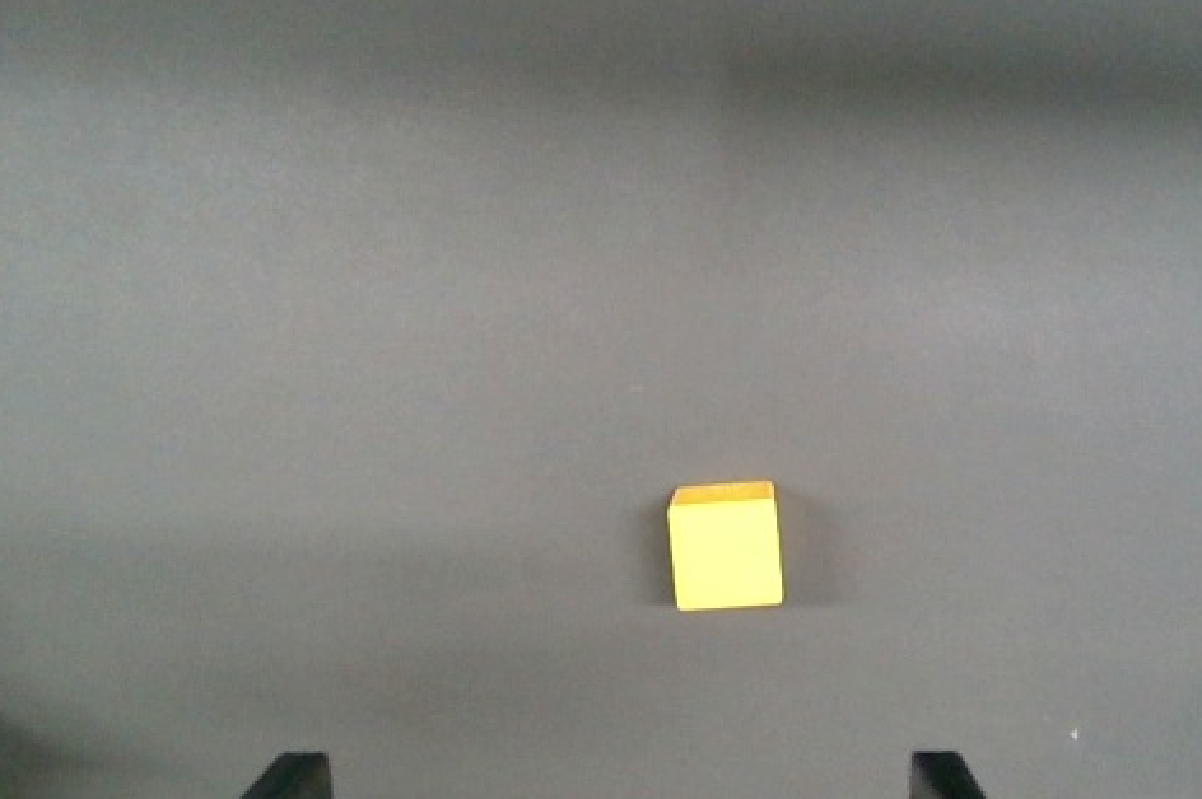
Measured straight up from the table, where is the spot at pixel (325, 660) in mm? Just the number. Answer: 0
